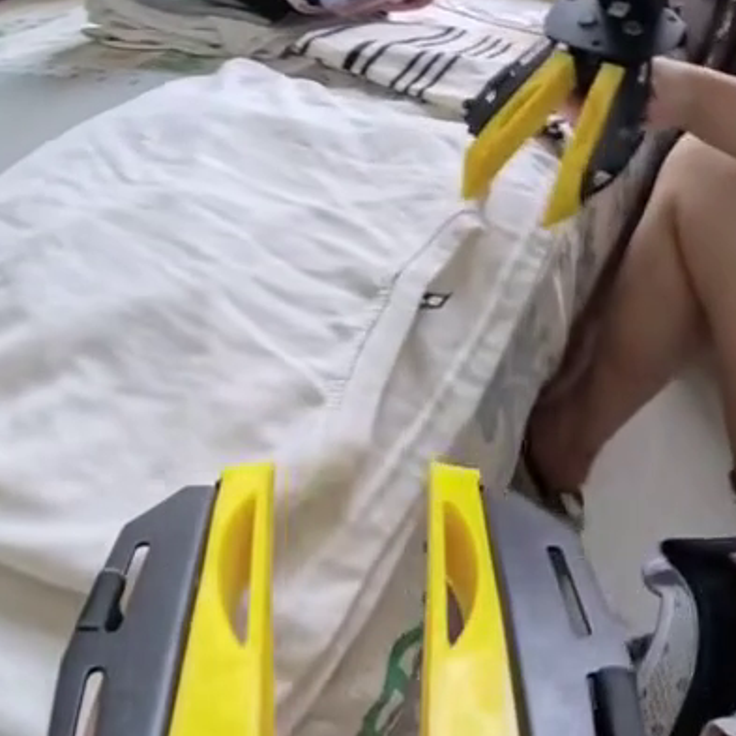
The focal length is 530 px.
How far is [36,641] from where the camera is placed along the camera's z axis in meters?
0.177

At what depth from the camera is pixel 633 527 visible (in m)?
0.979

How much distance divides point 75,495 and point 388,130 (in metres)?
0.424

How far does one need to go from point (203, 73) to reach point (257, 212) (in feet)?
1.557

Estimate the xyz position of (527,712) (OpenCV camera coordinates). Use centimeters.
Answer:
(2.3, 4.7, 6.1)

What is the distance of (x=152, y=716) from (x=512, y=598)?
0.059 meters

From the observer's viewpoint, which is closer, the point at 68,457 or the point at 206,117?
the point at 68,457

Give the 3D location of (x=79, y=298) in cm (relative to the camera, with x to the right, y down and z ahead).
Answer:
(-16.9, -4.6, 28.4)

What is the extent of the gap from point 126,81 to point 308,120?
1.251 ft

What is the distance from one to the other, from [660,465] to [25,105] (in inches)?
54.02

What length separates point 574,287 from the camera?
21.14 inches

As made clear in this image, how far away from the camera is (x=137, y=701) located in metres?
0.060

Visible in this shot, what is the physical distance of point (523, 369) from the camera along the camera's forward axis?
1.286ft

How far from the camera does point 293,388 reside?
26.3cm

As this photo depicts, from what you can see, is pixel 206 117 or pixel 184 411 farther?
pixel 206 117

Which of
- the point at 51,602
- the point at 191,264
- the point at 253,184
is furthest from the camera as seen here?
the point at 253,184

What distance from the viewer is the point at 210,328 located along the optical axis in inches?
11.13

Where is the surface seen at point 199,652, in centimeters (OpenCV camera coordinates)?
(-2.5, 4.2, 6.8)

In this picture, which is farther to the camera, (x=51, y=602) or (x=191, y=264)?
(x=191, y=264)

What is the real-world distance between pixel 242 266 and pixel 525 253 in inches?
9.11

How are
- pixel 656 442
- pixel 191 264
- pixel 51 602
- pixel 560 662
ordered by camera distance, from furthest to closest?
pixel 656 442
pixel 191 264
pixel 51 602
pixel 560 662

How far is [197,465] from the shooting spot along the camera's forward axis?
232 millimetres

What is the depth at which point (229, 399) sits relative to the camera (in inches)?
10.07
